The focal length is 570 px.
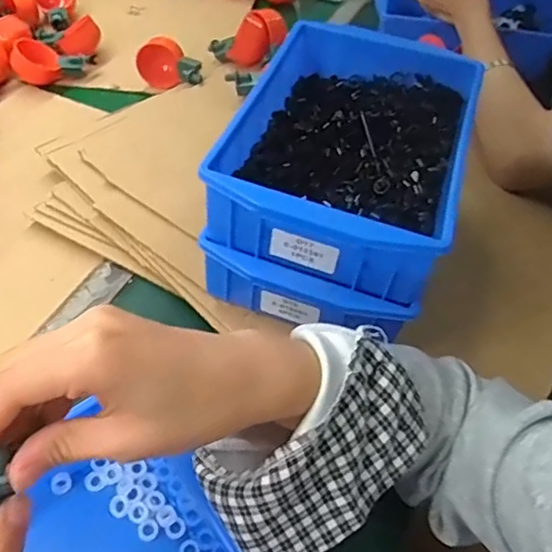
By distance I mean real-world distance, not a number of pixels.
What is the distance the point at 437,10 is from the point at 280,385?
65.1 cm

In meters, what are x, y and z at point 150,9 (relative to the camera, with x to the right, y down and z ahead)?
(-0.208, -0.442, 0.902)

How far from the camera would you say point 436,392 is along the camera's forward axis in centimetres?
35.9

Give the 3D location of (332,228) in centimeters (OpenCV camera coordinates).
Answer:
(3.6, -3.2, 37.5)

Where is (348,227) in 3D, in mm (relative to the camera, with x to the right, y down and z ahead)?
(46, -33, 373)

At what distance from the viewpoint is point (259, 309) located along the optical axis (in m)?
0.490

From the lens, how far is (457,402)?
0.368m

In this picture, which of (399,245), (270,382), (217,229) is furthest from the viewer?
(217,229)

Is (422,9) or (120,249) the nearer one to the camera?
(120,249)

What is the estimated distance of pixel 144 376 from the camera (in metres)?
0.231

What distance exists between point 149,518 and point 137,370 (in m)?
0.217

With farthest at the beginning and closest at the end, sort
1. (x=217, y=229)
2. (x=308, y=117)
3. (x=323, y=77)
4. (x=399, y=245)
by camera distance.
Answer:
(x=323, y=77)
(x=308, y=117)
(x=217, y=229)
(x=399, y=245)

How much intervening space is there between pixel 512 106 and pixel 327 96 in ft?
0.814

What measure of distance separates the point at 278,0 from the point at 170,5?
0.195 m

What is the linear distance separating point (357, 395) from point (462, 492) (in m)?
0.101

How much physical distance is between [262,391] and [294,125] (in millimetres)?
305

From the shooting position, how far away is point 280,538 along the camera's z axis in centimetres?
30.3

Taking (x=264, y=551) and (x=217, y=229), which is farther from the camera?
(x=217, y=229)

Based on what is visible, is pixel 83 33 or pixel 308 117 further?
pixel 83 33

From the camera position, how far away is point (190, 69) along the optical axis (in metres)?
0.713

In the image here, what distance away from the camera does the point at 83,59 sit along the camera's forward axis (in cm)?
75.3

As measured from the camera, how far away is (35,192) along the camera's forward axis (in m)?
0.593

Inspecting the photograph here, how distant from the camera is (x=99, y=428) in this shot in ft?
0.805
